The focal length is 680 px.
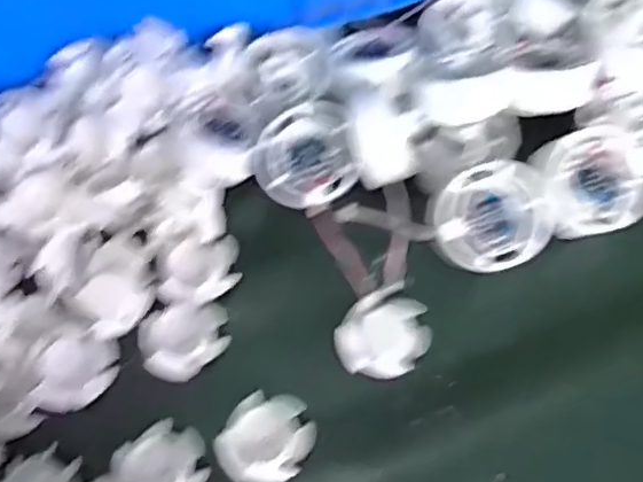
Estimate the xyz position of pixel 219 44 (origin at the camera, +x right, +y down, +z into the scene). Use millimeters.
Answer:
(-63, -120, 415)

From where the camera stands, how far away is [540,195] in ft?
1.160

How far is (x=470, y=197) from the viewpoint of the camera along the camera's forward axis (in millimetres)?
352

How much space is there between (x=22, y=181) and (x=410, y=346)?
22.8 centimetres

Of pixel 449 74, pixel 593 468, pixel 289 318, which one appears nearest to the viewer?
pixel 593 468

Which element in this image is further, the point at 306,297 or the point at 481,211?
the point at 306,297

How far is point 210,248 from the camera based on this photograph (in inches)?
14.90

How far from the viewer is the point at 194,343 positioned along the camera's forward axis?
35.6cm

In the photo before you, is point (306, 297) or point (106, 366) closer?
point (106, 366)

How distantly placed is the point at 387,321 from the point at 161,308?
0.402ft

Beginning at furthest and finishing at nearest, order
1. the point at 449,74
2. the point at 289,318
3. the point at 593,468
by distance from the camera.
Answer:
the point at 289,318
the point at 449,74
the point at 593,468

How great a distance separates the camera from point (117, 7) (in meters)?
0.396

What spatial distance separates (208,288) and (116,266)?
0.052 metres

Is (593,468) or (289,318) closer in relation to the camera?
(593,468)

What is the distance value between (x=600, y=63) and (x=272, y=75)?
189 millimetres

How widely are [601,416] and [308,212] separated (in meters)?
0.192

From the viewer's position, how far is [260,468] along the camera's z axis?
0.326m

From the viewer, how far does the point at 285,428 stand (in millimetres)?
335

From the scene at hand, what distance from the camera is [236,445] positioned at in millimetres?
333

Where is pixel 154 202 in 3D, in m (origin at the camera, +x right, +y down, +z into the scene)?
(-0.091, -0.021, 0.370)

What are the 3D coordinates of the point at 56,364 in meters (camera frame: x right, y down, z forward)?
(-0.136, 0.063, 0.348)

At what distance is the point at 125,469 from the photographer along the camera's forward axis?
0.329 meters

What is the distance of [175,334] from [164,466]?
0.066 meters
